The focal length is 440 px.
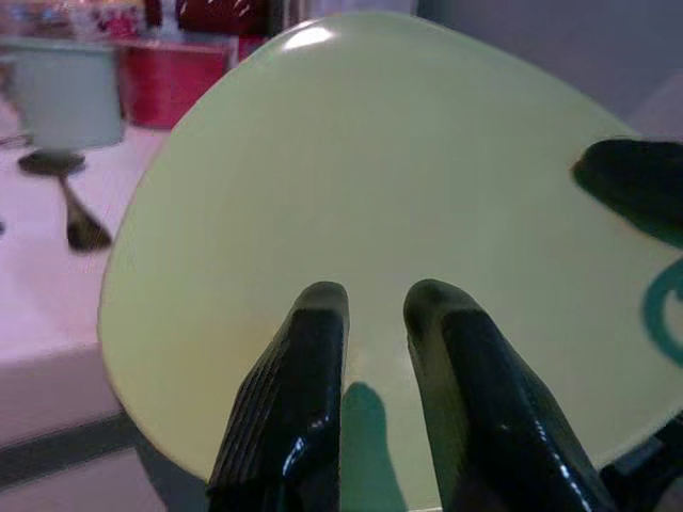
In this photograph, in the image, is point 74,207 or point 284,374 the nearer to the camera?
point 284,374

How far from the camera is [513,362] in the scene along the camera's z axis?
0.07 meters

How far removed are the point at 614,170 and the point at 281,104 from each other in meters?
0.14

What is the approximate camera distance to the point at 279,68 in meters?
0.19

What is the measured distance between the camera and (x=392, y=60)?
0.21m

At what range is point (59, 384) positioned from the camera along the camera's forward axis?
156 mm

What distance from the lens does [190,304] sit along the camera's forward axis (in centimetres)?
13.9

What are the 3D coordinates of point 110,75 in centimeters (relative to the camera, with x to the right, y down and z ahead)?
(-21.9, -16.9, 39.8)

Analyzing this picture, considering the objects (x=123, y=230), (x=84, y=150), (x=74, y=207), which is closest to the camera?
(x=123, y=230)

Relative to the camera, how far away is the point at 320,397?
6.1cm

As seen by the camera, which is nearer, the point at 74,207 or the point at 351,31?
the point at 351,31

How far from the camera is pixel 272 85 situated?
18.8cm

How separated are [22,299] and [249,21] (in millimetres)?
483

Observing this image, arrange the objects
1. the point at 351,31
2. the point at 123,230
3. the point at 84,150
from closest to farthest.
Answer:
the point at 123,230 → the point at 351,31 → the point at 84,150

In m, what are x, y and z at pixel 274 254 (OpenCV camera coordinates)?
(-0.025, 0.000, 0.151)

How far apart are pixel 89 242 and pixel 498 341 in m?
0.24

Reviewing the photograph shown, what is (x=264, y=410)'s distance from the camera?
0.06 meters

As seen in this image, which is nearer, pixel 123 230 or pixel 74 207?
pixel 123 230

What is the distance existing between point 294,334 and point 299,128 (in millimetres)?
129

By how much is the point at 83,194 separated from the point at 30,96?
124mm

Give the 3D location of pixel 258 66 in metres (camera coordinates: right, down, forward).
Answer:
(-0.038, -0.084, 0.190)

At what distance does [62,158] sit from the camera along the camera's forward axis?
367 millimetres

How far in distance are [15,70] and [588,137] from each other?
1.378 ft
